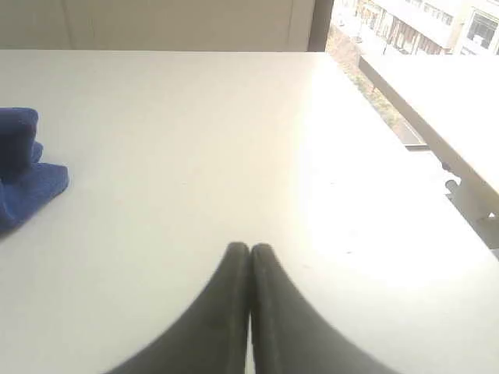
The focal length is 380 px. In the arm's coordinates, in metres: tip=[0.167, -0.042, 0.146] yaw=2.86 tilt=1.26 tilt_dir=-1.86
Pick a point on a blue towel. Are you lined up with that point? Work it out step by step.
Blue towel: at (23, 167)
Going straight down, the gripper lands: below the picture
Offset right in the picture ≈ -0.195 m
Offset up in the picture ≈ 0.199 m
Picture right, in the arm's axes = (cos(yaw), sin(yaw)) = (cos(2.86), sin(2.86)) = (-0.961, 0.278)
Picture up, in the arm's axes = (-sin(yaw), cos(yaw)) = (-0.278, -0.961)
Move = offset right × picture right + offset up × picture up = -0.195 × (-0.961, 0.278) + 0.199 × (-0.278, -0.961) = (0.132, -0.245) m
New position = tip + move = (0.167, -0.042) + (0.132, -0.245) = (0.299, -0.287) m
Distance to move = √(0.132² + (-0.245)²) = 0.278 m
Lined up (within 0.02 m)? 0.278 ≥ 0.02, so no
